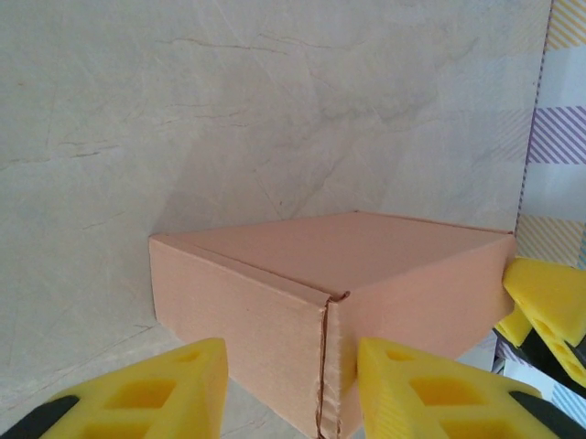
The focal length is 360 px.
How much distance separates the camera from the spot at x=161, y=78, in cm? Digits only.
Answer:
14.9
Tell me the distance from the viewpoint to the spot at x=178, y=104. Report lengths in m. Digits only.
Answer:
0.156
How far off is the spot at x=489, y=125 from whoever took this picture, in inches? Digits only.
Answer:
16.2
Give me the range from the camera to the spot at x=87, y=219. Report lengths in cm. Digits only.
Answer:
13.8
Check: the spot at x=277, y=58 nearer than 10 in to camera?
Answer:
yes
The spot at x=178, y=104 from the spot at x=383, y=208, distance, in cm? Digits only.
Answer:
18.1
